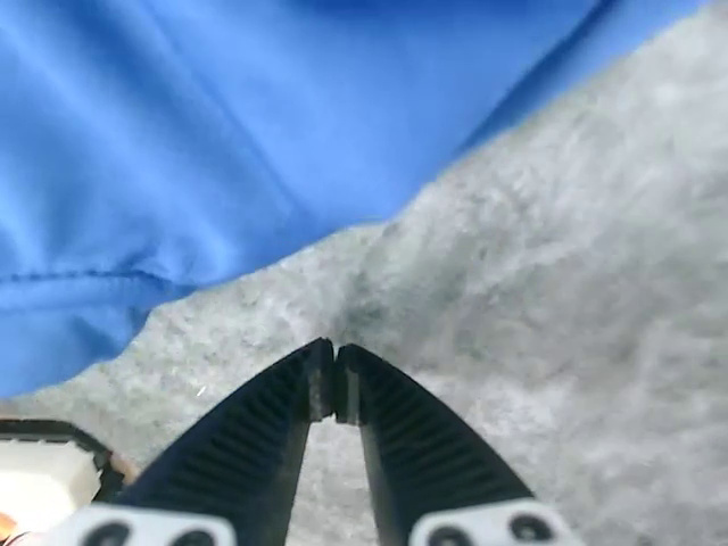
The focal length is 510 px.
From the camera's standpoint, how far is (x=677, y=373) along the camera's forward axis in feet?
0.354

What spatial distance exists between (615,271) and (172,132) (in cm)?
8.8

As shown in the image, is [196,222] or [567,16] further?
[196,222]

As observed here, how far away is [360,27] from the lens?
80mm

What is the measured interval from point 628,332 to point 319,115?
0.074 meters

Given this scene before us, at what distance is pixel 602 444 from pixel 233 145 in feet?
0.362

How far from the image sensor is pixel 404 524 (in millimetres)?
79

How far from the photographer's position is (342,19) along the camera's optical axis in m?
0.080

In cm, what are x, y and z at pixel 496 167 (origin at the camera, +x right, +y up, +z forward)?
(2.1, 1.8, 8.9)

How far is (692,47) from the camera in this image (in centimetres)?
7.2

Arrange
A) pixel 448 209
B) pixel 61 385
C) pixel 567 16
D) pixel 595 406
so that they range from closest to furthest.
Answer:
pixel 567 16, pixel 448 209, pixel 595 406, pixel 61 385

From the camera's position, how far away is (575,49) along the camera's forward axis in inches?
2.96

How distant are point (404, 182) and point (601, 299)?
0.045 m

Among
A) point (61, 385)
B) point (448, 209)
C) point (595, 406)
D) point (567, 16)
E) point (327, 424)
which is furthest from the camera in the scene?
point (61, 385)

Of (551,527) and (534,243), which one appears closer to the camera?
(551,527)

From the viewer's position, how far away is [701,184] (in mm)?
83

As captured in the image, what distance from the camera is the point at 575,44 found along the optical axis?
2.94 inches

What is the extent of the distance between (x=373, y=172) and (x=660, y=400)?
0.266 ft

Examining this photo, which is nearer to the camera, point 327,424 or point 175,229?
point 175,229

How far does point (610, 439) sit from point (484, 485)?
0.057 meters

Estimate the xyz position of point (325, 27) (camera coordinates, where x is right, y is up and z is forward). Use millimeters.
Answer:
(-8, 39, 81)

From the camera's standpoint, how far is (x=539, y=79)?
0.259 feet

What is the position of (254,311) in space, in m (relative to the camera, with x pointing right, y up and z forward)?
(-0.030, -0.009, 0.126)
